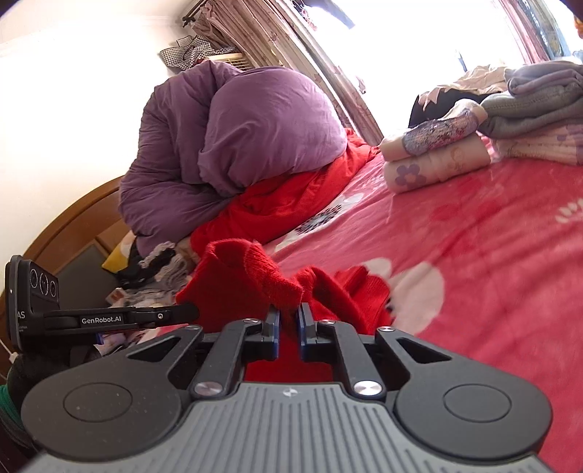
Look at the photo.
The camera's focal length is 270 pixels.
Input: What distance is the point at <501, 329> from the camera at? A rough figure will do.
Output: roughly 16 cm
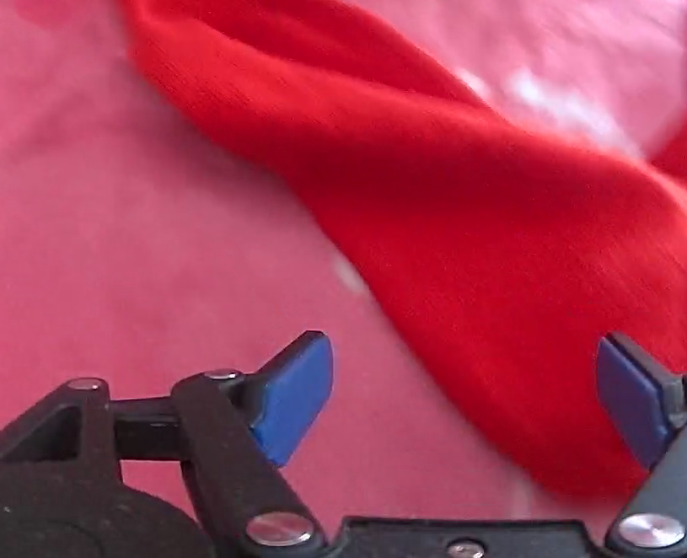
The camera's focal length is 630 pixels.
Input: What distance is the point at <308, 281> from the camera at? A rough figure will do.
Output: roughly 20 cm
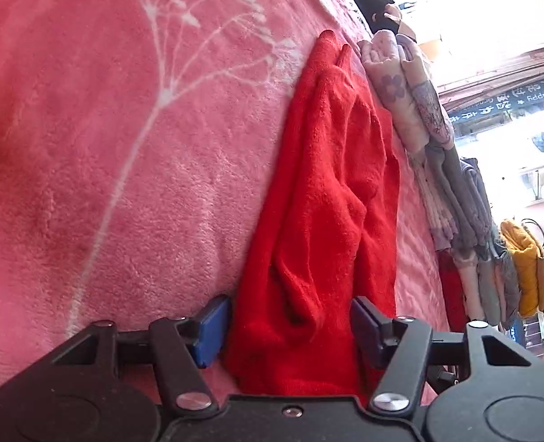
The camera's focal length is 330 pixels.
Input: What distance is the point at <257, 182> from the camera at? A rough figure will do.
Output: roughly 18 cm
